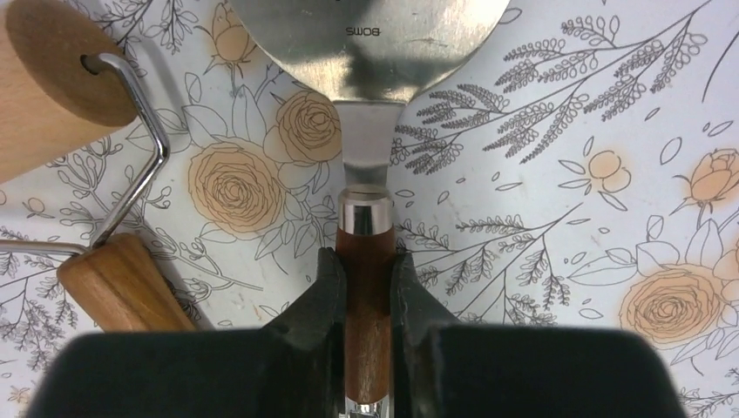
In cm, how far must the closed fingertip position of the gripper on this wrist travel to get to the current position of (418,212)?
2.6

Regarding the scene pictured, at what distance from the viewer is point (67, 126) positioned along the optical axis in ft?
0.350

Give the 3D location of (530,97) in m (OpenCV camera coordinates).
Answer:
(0.052, -0.039, 0.124)

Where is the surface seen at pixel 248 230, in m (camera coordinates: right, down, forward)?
(-0.050, 0.007, 0.153)

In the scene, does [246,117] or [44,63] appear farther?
[246,117]

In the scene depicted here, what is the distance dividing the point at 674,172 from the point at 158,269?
0.678ft

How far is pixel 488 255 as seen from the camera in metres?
0.149

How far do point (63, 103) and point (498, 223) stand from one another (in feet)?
0.470

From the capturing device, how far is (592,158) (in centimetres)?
13.1

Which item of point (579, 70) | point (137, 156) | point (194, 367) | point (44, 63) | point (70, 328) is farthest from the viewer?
point (70, 328)

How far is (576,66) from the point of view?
12.0cm

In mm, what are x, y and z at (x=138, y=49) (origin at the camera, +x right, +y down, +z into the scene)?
(-80, -56, 127)

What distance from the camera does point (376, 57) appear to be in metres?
0.107

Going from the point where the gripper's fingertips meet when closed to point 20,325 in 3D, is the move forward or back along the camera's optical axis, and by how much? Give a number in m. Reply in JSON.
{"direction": "forward", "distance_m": 0.035}

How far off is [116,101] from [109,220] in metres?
0.046

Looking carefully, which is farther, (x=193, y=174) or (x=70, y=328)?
(x=70, y=328)

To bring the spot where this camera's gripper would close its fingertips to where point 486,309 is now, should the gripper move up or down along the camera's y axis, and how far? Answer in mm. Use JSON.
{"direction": "down", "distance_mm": 23}

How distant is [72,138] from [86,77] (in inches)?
0.73

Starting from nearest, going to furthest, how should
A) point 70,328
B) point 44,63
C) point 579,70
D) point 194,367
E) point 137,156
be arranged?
point 194,367 → point 44,63 → point 579,70 → point 137,156 → point 70,328

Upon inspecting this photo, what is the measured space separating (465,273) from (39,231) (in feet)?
0.599

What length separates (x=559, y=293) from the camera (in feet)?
0.505

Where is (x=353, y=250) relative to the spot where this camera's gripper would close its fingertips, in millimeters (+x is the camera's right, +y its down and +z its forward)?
(-6, -6, -22)

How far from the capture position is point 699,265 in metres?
0.144

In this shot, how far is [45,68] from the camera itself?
3.89 inches

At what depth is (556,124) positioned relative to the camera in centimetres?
12.7

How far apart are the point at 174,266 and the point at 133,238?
0.022 metres

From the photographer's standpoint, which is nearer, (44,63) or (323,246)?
(44,63)
